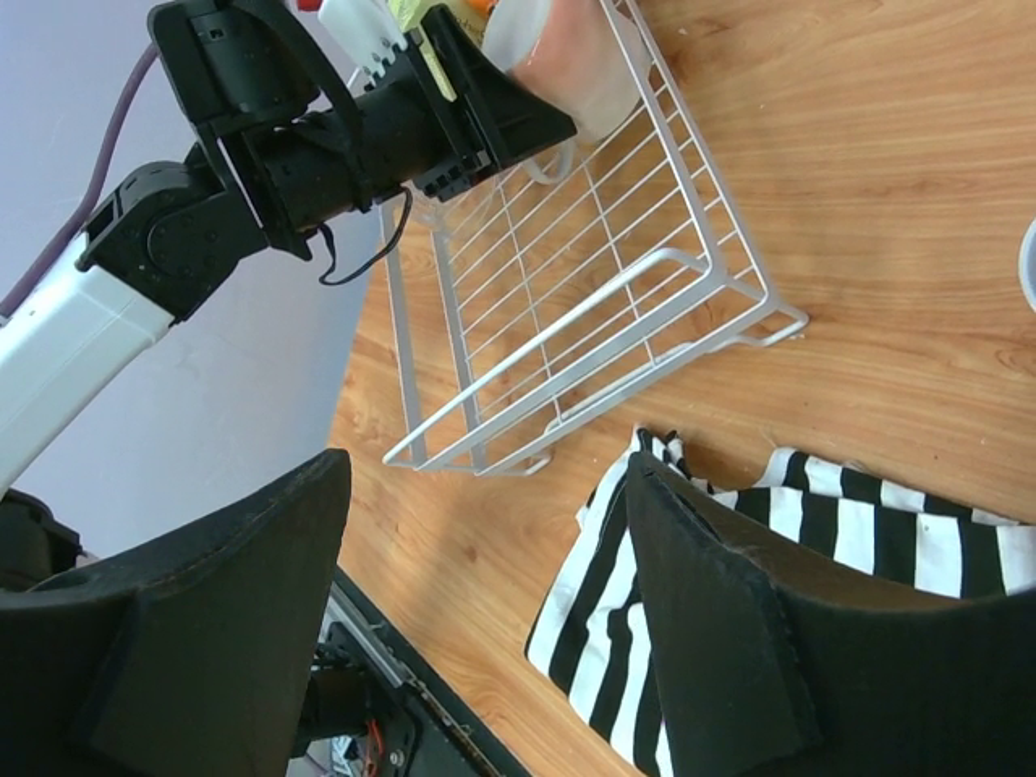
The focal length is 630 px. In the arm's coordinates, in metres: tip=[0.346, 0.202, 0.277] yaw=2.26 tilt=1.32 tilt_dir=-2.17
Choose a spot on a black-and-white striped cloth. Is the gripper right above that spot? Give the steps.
Black-and-white striped cloth: pixel (879, 526)
Spot straight below the gripper: (874, 532)
Gap right in the image ~ 0.002 m
Gap up in the image ~ 0.002 m
Image right, in the arm's axes = (cos(yaw), sin(yaw)) = (cos(2.26), sin(2.26)) = (-0.636, 0.772)
Image up, in the arm's axes = (-sin(yaw), cos(yaw)) = (-0.772, -0.636)
Move = gap right * image right + gap up * image up = 0.002 * (-0.636, 0.772) + 0.002 * (-0.772, -0.636) = (-0.003, 0.000) m
Goal = tip + move = (0.346, 0.202) + (-0.003, 0.000) = (0.343, 0.202) m
Distance to move = sqrt((-0.003)**2 + 0.000**2) = 0.003 m
Lined up (within 0.02 m)? 0.003 < 0.02, so yes
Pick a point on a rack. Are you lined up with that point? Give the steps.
Rack: pixel (538, 263)
Spot straight below the gripper: (874, 532)
Gap right in the image ~ -0.241 m
Gap up in the image ~ 0.253 m
Image right, in the arm's axes = (cos(yaw), sin(yaw)) = (cos(2.26), sin(2.26)) = (-0.636, 0.772)
Image up, in the arm's axes = (-sin(yaw), cos(yaw)) = (-0.772, -0.636)
Move = gap right * image right + gap up * image up = -0.241 * (-0.636, 0.772) + 0.253 * (-0.772, -0.636) = (-0.042, -0.347) m
Goal = tip + move = (0.346, 0.202) + (-0.042, -0.347) = (0.304, -0.145) m
Distance to move = sqrt((-0.042)**2 + (-0.347)**2) = 0.350 m
Lined up (within 0.02 m)? 0.350 >= 0.02, so no
